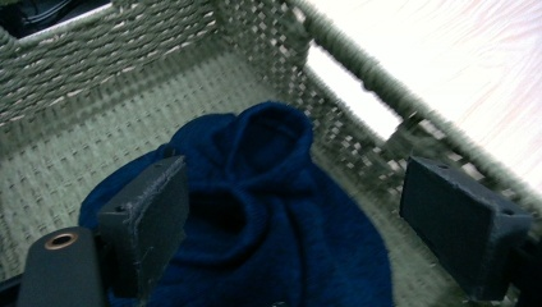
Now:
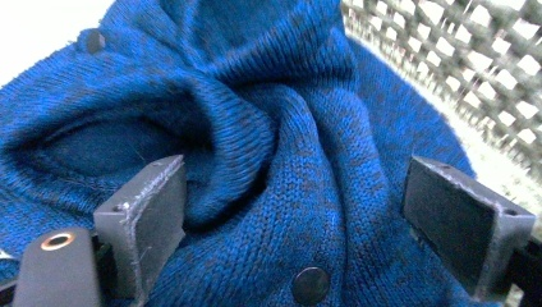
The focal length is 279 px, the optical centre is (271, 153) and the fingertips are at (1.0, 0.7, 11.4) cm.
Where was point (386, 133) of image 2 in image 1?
[337, 229]
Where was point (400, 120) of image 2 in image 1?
[347, 222]
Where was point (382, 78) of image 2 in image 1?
[339, 198]
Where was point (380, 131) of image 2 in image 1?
[334, 227]
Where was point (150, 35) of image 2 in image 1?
[204, 155]
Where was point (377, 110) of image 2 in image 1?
[333, 215]
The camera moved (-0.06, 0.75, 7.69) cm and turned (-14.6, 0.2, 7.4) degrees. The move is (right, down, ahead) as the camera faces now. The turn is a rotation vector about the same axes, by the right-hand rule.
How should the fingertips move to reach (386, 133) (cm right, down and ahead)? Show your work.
Match in image 1: (337, 229)
Lens distortion: small
Corrected for the turn = (337, 229) rotated by (14.6, -0.2, -7.4) degrees = (338, 148)
Parallax in x = 338 - 386 = -48 px
Pixels from centre = 338 - 271 = 67 px
Depth = (focal length * move right - pixels from centre * move ahead) / parallax = (279 * (-0.06) - 67 * 7.69) / (-48) = (-16.74 - 515.23) / (-48) = -531.97 / (-48) = 11.1 cm
Right of the camera = (x - centre x) * depth / focal length = (386 - 271) * 11.1 / 279 = 4.6 cm
Down from the camera = (y - centre y) * depth / focal length = (133 - 153) * 11.1 / 279 = -0.8 cm
From the fingertips = (right, down, depth) - fingertips = (4.6, -0.8, 11.1) - (1.0, 0.7, 11.4) = (3.6, -1.5, -0.3) cm
Is that point where the fingertips would close? maybe
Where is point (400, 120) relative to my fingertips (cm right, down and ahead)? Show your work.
Match in image 1: (347, 222)
Lens distortion: small
Corrected for the turn = (347, 222) rotated by (14.6, -0.2, -7.4) degrees = (348, 140)
Parallax in x = 348 - 400 = -52 px
Pixels from centre = 348 - 271 = 77 px
Depth = (focal length * move right - pixels from centre * move ahead) / parallax = (279 * (-0.06) - 77 * 7.69) / (-52) = (-16.74 - 592.13) / (-52) = -608.87 / (-52) = 11.7 cm
Right of the camera = (x - centre x) * depth / focal length = (400 - 271) * 11.7 / 279 = 5.4 cm
Down from the camera = (y - centre y) * depth / focal length = (120 - 153) * 11.7 / 279 = -1.4 cm
From the fingertips = (right, down, depth) - fingertips = (5.4, -1.4, 11.7) - (1.0, 0.7, 11.4) = (4.4, -2.1, 0.3) cm
Is that point where the fingertips would close? no
